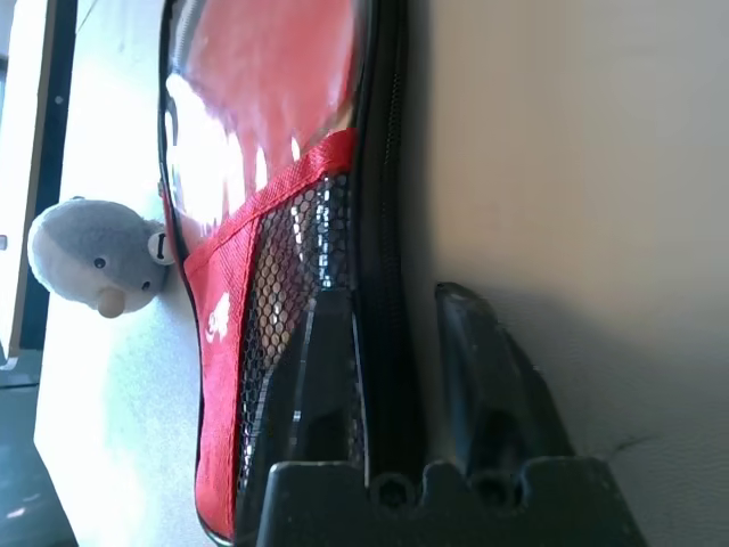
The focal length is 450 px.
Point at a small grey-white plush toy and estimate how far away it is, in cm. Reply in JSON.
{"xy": [91, 256], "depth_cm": 27.4}
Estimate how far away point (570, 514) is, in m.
0.06
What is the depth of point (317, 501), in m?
0.06
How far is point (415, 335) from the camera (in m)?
0.12
